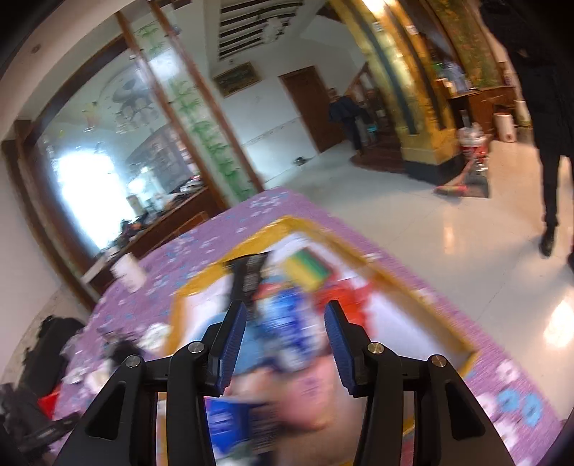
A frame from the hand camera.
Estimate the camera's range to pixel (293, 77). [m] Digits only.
3.784
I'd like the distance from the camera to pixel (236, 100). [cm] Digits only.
371.7
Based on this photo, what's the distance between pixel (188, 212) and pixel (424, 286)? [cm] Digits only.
129.5
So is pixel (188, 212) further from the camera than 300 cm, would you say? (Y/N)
N
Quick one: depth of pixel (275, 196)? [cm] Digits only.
64.5
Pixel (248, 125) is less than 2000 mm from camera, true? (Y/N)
N
